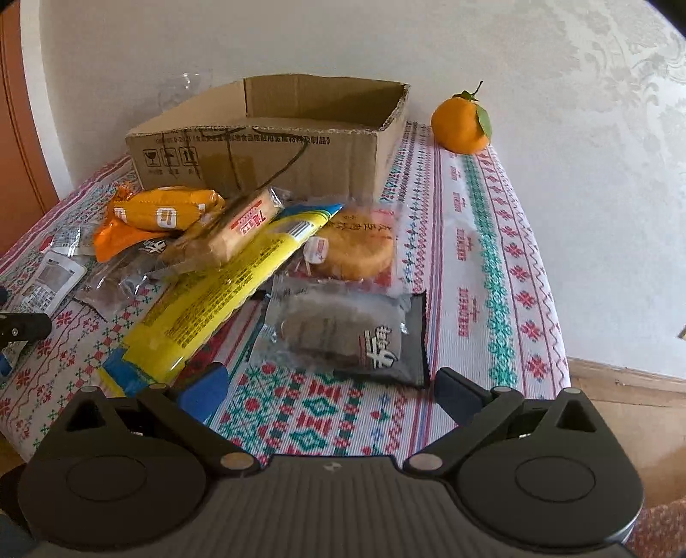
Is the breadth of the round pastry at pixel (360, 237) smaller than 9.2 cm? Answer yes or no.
yes

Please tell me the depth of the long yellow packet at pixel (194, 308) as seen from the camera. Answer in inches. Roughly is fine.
The depth is 6 in.

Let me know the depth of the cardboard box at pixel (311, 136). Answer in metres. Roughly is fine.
The cardboard box at pixel (311, 136) sits about 0.21 m away.

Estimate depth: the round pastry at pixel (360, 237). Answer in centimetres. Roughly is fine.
Somewhere near 20 cm.

